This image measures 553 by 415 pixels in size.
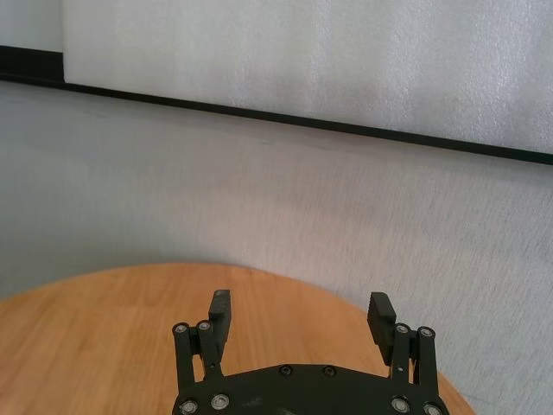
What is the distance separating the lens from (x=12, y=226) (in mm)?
729

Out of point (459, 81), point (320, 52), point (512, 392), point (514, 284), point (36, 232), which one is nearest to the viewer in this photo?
point (459, 81)

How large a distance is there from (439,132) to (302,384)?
36.5cm

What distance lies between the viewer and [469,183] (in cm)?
41.9

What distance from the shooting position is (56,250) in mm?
706

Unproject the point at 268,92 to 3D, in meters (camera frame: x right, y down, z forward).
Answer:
(-0.011, -0.152, 0.440)

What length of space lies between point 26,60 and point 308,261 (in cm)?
56.4

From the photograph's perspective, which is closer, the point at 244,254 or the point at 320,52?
the point at 320,52

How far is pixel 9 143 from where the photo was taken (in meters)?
0.66

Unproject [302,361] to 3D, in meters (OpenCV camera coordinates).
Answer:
(0.029, 0.170, 0.380)

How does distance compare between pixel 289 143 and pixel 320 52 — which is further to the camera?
pixel 289 143

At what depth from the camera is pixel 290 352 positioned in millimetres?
392

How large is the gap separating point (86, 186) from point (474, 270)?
0.65 meters

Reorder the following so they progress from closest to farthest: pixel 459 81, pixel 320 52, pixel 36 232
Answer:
pixel 459 81 → pixel 320 52 → pixel 36 232

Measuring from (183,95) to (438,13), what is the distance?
0.33 m

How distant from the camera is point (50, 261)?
0.72 meters

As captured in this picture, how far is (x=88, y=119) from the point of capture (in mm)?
578

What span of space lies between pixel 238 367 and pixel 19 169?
612 millimetres

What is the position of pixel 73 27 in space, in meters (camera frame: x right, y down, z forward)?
(-0.296, -0.266, 0.492)

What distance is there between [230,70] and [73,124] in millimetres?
329

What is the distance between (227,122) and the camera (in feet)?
1.63

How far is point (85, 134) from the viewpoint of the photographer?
1.933ft

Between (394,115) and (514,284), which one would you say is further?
(514,284)
